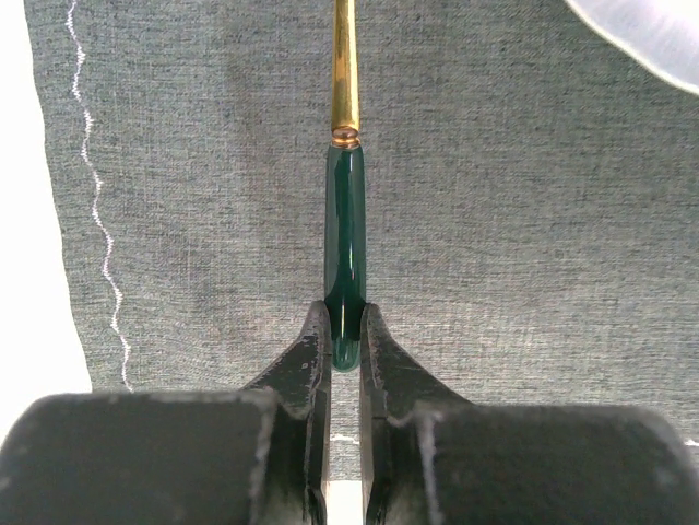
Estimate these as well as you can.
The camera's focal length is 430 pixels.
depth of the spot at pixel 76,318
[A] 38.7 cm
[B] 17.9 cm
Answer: B
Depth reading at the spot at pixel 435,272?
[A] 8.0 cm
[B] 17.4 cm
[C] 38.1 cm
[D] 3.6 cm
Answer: B
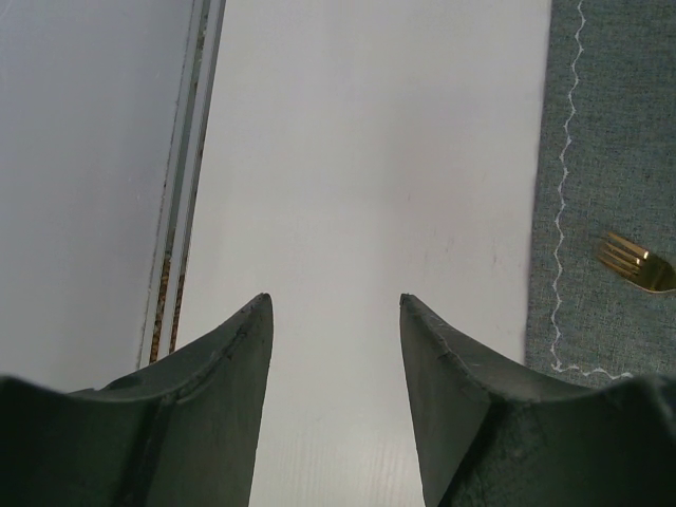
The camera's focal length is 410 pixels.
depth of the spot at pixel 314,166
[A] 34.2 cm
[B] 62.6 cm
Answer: A
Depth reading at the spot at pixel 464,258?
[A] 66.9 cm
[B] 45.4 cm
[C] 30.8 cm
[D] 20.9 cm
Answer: C
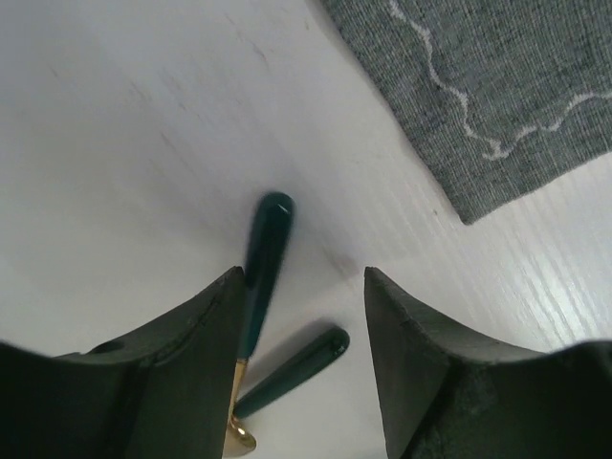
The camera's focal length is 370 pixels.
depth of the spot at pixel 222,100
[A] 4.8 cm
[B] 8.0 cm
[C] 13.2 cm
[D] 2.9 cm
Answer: C
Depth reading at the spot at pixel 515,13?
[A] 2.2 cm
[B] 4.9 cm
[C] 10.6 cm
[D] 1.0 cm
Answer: C
